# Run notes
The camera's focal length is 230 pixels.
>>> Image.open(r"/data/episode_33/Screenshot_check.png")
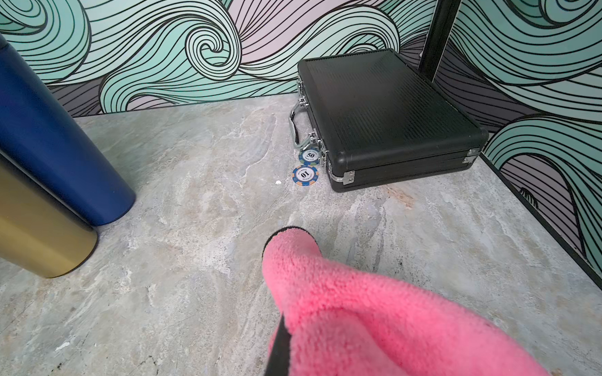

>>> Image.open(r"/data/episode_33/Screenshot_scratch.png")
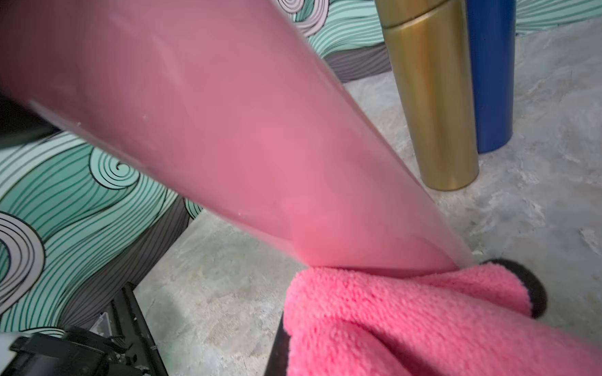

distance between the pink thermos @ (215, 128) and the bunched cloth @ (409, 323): 7.1 centimeters.
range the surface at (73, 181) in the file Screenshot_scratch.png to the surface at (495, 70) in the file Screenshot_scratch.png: 73.5 centimeters.
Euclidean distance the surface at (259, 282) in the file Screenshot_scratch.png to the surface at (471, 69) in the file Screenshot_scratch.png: 36.4 centimeters.
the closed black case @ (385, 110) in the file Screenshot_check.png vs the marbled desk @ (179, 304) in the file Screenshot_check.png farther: The closed black case.
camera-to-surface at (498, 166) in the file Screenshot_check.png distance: 40.4 centimeters.
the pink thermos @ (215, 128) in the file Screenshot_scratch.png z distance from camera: 5.4 centimeters.
